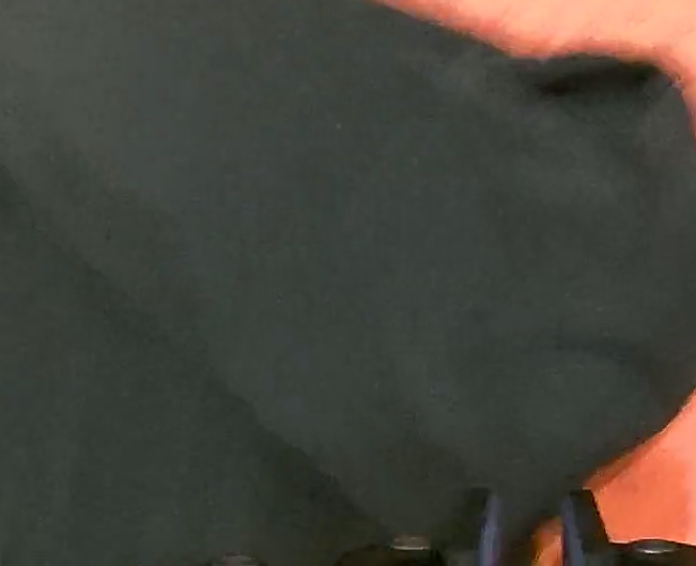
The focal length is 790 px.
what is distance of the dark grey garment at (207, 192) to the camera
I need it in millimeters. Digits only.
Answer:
261
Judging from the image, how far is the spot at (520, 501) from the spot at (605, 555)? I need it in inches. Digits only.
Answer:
3.8
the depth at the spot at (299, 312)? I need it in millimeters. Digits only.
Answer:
232
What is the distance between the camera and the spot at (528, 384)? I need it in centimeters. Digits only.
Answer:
20.5
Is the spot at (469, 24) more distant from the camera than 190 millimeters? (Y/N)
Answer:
Y
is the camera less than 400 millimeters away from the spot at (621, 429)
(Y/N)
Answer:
Y
